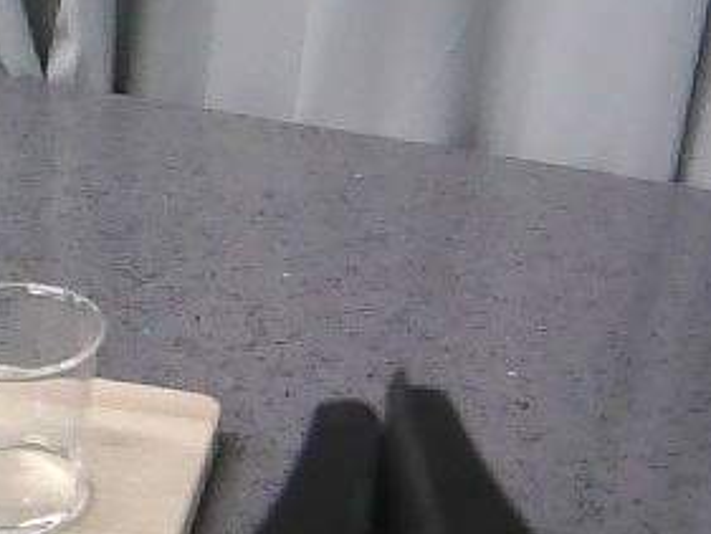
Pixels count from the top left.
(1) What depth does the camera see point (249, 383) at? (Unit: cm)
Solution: I'd say 49.5 cm.
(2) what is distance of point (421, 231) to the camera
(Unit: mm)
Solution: 634 mm from the camera.
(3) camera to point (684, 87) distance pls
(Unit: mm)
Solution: The depth is 715 mm.
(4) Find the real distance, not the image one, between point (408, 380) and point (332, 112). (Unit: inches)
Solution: They're about 10.8 in apart.
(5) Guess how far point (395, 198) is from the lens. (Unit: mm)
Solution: Somewhere near 667 mm.
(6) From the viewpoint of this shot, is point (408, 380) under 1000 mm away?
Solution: yes
